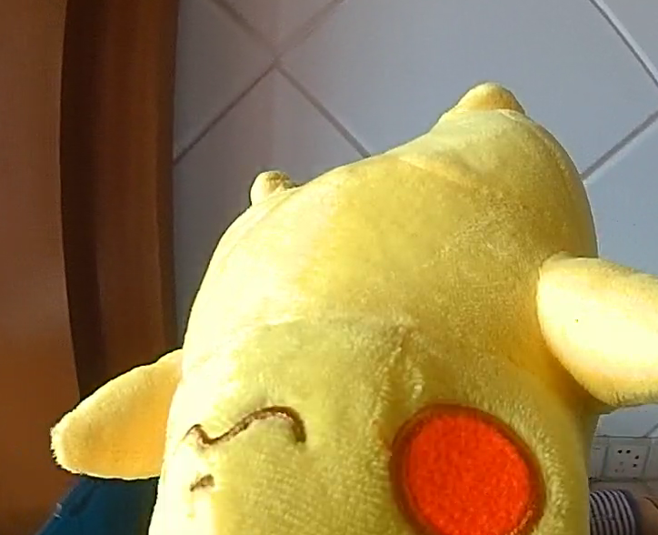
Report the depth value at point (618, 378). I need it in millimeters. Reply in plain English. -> Close to 80 millimetres.
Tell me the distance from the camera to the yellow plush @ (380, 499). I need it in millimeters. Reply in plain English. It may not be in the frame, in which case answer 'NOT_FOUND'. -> I'd estimate 75 millimetres.
